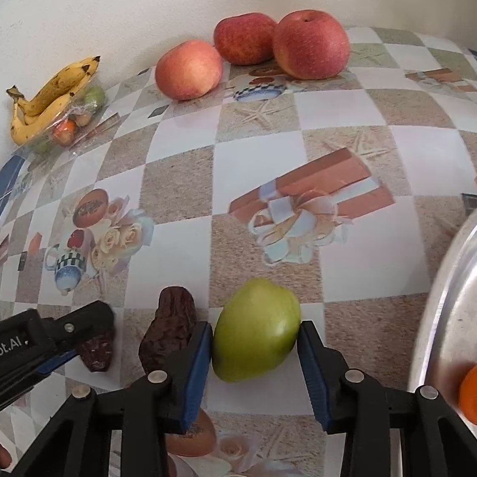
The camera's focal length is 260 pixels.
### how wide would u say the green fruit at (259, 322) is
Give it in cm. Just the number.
3.6

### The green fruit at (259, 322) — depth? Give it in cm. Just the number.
10.7

